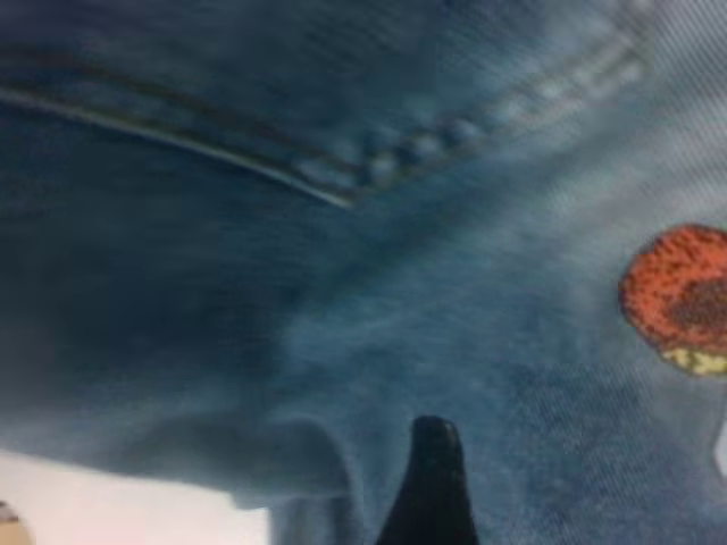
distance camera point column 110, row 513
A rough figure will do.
278 millimetres.
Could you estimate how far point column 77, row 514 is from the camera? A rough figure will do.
292 millimetres.
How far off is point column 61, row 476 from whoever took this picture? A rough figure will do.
297 millimetres.
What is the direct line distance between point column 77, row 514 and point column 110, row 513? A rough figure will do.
23 millimetres.
